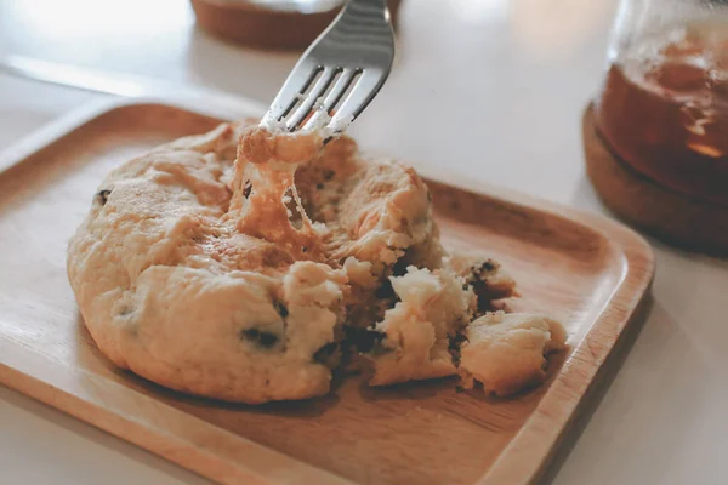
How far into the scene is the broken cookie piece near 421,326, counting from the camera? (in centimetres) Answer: Depth: 31.9 cm.
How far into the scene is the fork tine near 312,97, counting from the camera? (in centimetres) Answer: Depth: 37.1 cm.
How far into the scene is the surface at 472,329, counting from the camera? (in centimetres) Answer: Depth: 33.3 cm.
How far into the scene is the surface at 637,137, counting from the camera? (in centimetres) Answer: Depth: 39.1 cm.
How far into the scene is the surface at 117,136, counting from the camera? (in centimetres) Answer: Depth: 44.0 cm.
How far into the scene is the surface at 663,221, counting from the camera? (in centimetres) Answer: Depth: 39.7 cm.
